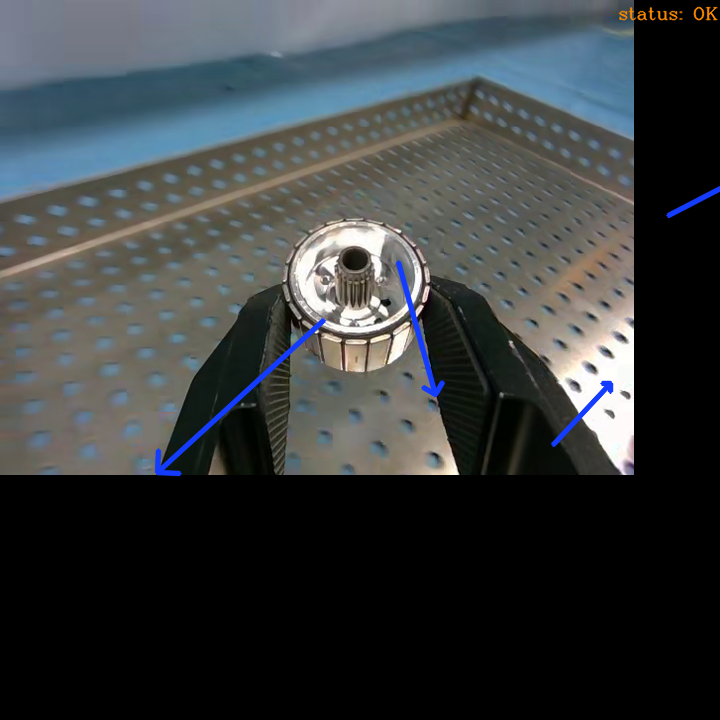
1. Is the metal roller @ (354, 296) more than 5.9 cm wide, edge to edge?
No
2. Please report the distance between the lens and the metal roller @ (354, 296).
9.5 cm
